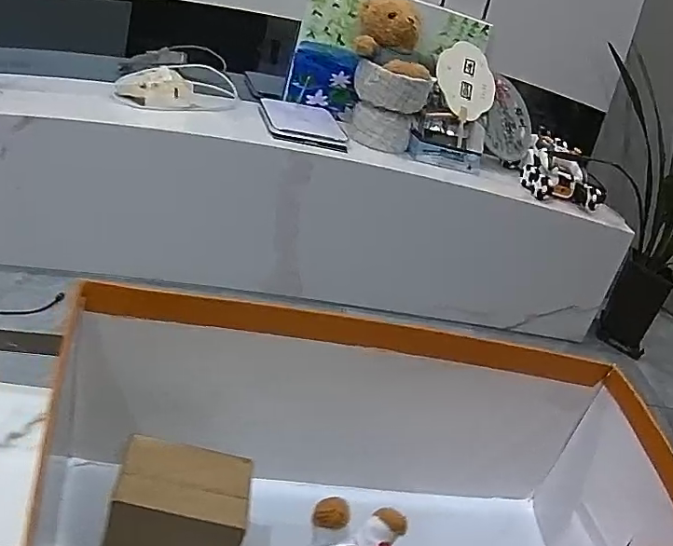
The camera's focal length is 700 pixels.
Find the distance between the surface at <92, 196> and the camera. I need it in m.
About 1.094 m.
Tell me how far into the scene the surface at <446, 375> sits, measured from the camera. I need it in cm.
Somewhere near 33.3 cm.
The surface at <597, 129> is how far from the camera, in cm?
150.7 cm from the camera.
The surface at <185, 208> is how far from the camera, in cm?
Approximately 115.0 cm.
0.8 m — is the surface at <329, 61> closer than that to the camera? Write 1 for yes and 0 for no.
0
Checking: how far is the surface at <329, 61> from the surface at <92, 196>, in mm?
Approximately 508 mm.
